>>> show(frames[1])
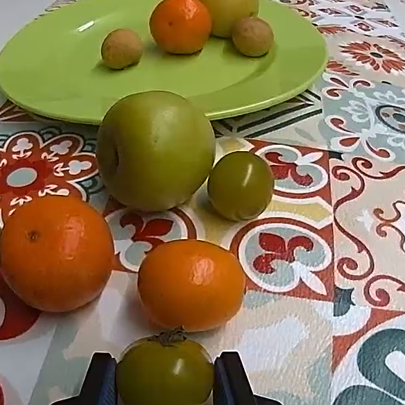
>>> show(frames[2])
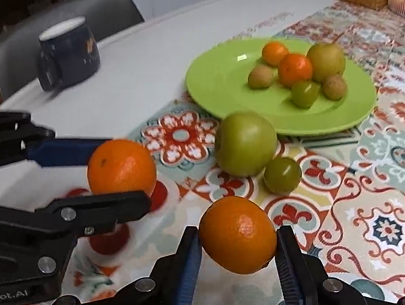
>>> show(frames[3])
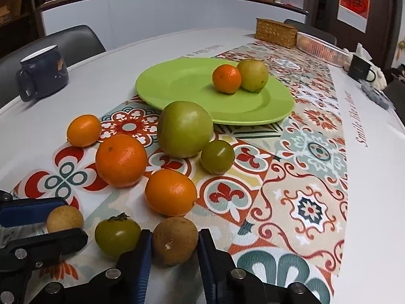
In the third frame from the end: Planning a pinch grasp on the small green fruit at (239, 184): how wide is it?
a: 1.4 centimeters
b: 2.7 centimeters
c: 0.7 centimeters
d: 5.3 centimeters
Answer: b: 2.7 centimeters
